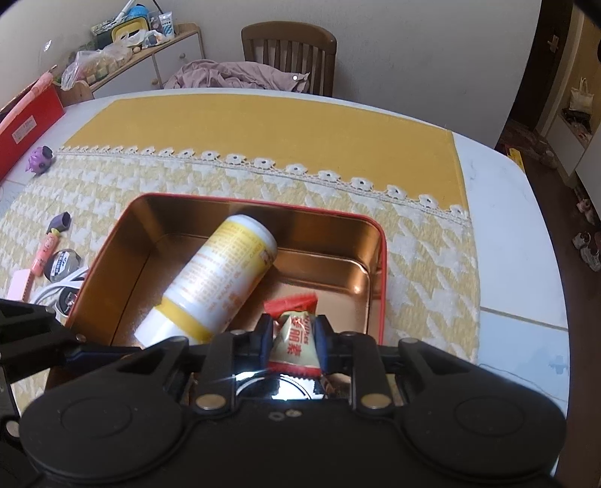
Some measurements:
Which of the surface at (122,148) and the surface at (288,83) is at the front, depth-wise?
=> the surface at (122,148)
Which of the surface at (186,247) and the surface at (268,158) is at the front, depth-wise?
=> the surface at (186,247)
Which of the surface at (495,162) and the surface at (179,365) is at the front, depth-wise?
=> the surface at (179,365)
